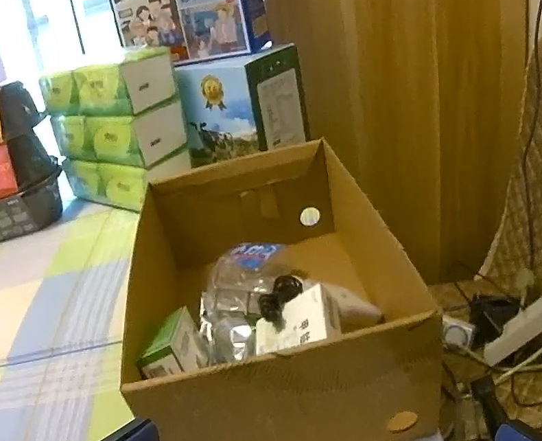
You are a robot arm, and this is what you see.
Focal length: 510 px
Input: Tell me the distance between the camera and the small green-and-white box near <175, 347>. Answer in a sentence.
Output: From the lens, the small green-and-white box near <175, 347> is about 36.8 centimetres away.
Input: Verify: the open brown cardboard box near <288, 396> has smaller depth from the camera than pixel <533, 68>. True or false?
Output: true
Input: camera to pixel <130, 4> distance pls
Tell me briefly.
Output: From the lens, pixel <130, 4> is about 75.5 centimetres away.
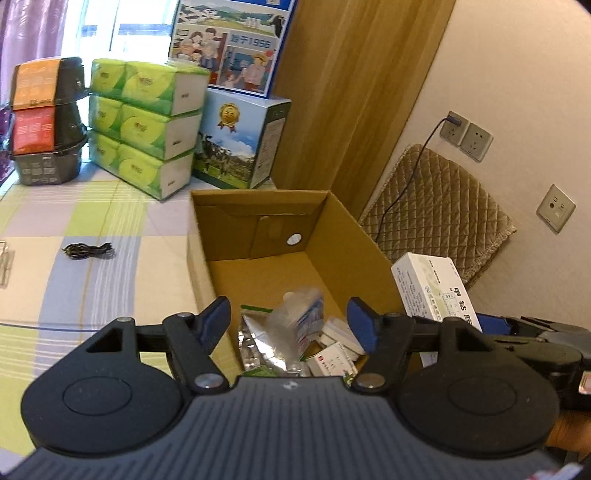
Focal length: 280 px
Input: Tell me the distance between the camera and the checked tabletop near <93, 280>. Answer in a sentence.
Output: From the lens, the checked tabletop near <93, 280> is about 31.5 centimetres away.
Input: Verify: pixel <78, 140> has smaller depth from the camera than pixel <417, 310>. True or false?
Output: false
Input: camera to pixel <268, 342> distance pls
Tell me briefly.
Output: From the lens, pixel <268, 342> is about 29.5 centimetres away.
